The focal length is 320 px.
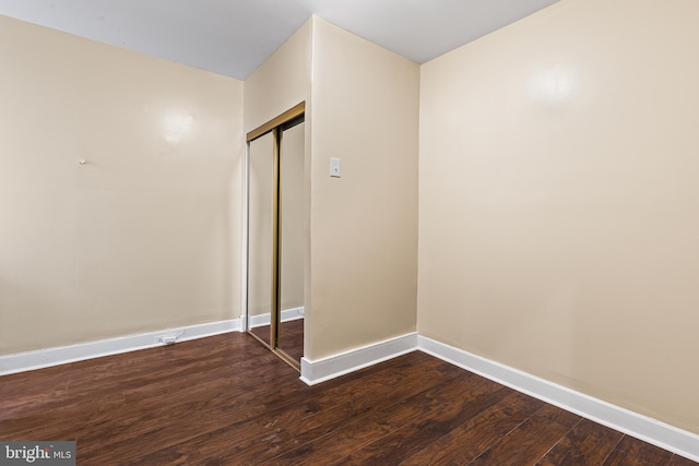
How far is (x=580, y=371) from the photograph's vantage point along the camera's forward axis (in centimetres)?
182

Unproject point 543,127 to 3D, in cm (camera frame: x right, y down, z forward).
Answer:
(118, -64, 196)

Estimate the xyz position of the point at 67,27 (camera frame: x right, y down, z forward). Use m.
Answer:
(-1.98, -1.44, 2.27)

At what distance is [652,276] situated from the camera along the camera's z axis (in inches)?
62.6

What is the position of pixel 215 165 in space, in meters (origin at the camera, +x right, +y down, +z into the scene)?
(-1.24, -0.63, 3.00)

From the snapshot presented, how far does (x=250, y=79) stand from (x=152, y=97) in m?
0.84

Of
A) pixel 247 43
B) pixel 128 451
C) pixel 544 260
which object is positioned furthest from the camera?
pixel 247 43

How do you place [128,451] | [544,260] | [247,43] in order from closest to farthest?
[128,451] < [544,260] < [247,43]

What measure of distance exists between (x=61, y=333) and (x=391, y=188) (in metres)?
2.67

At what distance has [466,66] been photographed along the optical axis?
2379 mm

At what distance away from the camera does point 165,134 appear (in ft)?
8.98

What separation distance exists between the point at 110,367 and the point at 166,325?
20.0 inches

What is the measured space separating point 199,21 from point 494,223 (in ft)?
7.92

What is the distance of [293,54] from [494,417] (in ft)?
8.64

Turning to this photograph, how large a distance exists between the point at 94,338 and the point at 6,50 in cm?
209

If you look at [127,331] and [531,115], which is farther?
[127,331]

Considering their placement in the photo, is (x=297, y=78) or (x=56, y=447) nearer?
(x=56, y=447)

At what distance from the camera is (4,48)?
2164mm

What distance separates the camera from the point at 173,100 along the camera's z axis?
276 centimetres

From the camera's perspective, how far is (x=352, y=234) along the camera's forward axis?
7.60 ft

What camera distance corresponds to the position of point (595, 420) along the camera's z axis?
1.73 meters

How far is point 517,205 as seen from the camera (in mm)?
2105

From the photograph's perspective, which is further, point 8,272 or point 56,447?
point 8,272
